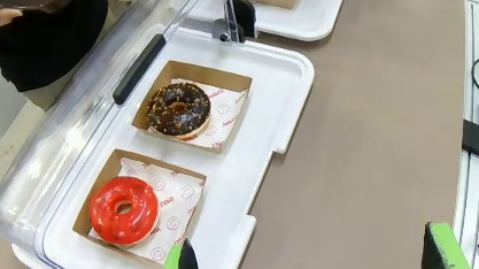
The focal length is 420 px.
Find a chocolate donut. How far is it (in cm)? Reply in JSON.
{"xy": [179, 106], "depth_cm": 59.8}
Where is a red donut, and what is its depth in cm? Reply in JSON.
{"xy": [124, 207], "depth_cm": 51.2}
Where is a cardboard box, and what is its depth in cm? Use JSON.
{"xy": [175, 71], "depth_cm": 64.0}
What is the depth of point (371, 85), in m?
0.651
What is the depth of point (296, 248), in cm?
50.3
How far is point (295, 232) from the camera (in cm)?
51.6
